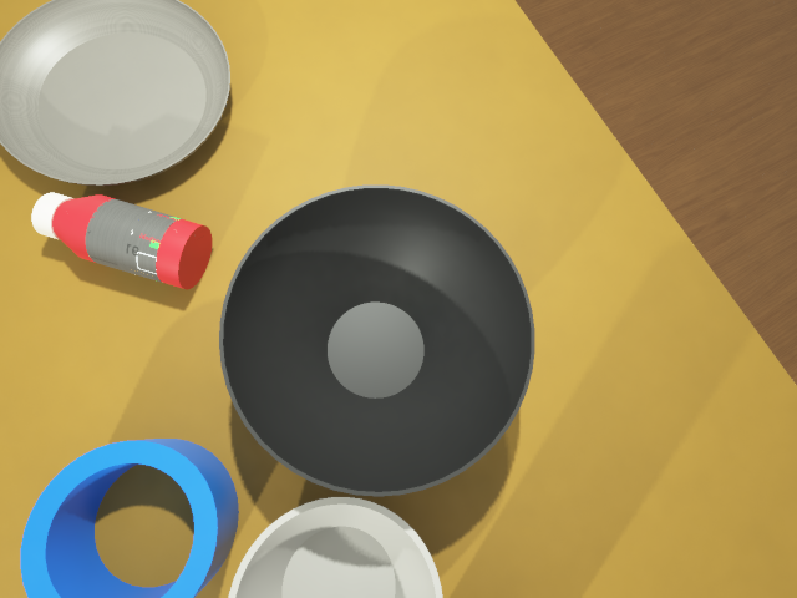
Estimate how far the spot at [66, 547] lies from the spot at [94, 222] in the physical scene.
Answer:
around 19.2 cm
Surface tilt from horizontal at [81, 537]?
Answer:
around 90°
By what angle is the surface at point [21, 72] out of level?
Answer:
around 36°
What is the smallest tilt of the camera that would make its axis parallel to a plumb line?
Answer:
around 16°
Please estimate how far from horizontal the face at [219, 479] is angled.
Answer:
around 90°
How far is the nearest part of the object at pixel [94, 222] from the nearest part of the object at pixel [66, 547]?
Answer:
around 9.7 cm
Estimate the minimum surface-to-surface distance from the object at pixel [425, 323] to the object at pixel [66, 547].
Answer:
around 4.6 cm
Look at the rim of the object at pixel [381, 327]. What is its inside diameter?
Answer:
around 17.1 cm
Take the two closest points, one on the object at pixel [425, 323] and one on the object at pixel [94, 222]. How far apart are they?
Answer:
around 5.7 cm
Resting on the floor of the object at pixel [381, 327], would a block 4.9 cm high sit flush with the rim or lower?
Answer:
yep
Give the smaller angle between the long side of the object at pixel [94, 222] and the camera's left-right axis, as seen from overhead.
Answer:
around 16°
